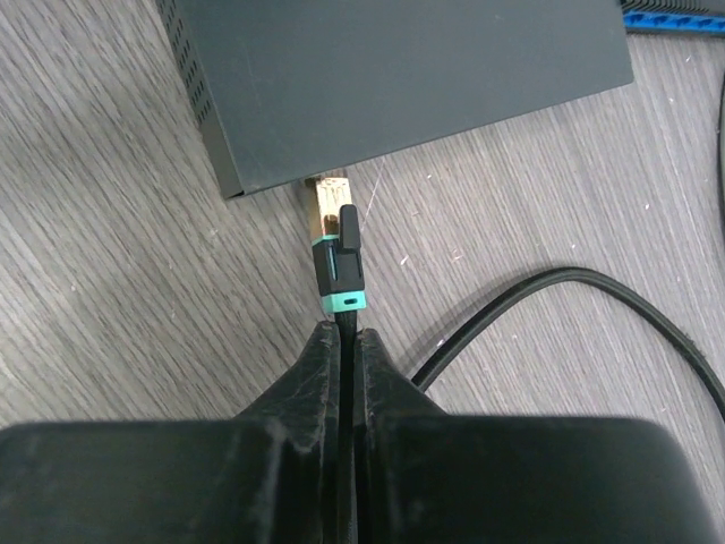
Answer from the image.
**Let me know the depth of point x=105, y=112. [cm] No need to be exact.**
Approx. 13 centimeters.

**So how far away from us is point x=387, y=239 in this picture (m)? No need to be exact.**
Approx. 0.17 meters.

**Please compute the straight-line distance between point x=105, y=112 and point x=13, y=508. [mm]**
Approx. 124 millimeters.

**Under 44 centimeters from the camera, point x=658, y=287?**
Yes.

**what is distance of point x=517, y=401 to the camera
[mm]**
Approx. 201 millimeters.

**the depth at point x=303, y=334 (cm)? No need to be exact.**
Approx. 16 centimeters.

